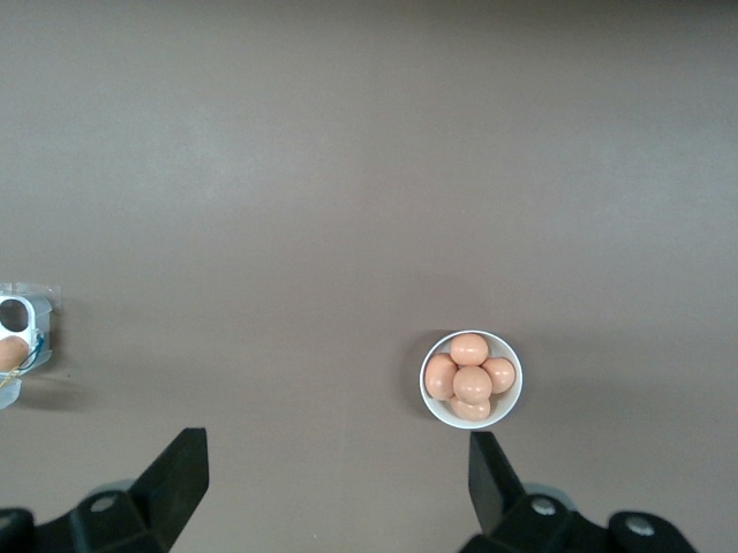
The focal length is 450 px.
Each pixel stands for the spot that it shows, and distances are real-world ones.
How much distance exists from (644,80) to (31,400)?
0.86 metres

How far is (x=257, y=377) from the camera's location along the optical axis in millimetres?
570

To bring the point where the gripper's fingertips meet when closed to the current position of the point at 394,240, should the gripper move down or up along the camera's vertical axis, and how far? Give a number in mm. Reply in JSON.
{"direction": "up", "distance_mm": 106}

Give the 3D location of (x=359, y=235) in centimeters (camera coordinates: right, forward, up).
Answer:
(-1.5, 54.4, 5.2)

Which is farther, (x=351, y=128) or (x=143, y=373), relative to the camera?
(x=143, y=373)

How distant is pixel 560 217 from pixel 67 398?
67.1 centimetres

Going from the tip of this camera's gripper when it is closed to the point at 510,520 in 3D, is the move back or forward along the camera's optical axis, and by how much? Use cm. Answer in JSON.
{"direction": "back", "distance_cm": 6.2}

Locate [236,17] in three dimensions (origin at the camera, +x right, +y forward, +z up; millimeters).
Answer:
(-158, 518, 305)

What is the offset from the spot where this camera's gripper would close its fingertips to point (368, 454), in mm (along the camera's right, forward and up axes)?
(7, 414, -169)

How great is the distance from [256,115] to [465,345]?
14.35 inches

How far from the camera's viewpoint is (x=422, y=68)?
0.52 meters

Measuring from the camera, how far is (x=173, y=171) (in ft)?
1.78

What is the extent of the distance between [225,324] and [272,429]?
150mm

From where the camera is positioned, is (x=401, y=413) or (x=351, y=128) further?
(x=401, y=413)

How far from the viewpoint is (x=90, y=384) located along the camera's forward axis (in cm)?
57.8

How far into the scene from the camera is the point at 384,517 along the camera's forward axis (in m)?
0.59

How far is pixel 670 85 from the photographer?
51.3 centimetres

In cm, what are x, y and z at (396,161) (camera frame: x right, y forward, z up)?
(2.9, 53.2, 13.9)

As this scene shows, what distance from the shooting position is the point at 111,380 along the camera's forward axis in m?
0.58

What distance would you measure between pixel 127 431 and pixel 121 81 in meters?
0.44

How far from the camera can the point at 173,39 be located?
0.52 m

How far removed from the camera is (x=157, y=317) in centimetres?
56.5

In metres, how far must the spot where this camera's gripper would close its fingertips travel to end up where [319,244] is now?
0.40

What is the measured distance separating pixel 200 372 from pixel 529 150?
1.617 feet
